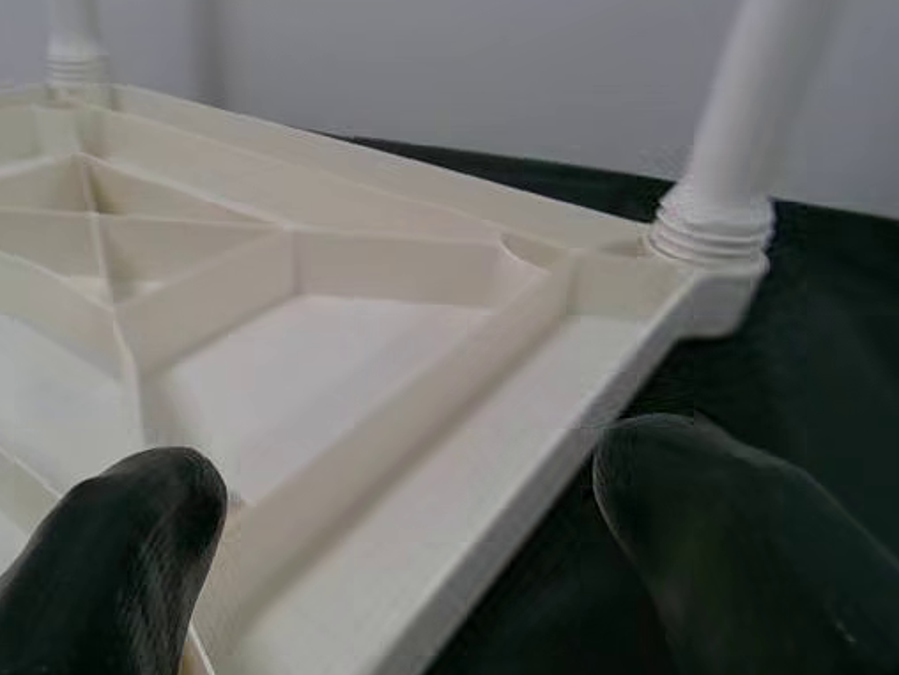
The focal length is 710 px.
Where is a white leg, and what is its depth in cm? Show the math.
Pixel: (76, 55)
Edge pixels: (49, 39), (99, 36)
Size in pixels = sqrt((99 - 49)^2 + (39 - 36)^2) = 50 px
True size ≈ 3.6 cm
Distance = focal length * true size / size in pixels = 710 * 3.6 / 50 = 51.1 cm
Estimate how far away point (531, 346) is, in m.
0.30
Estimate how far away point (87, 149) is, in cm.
48.0
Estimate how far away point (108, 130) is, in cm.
50.1
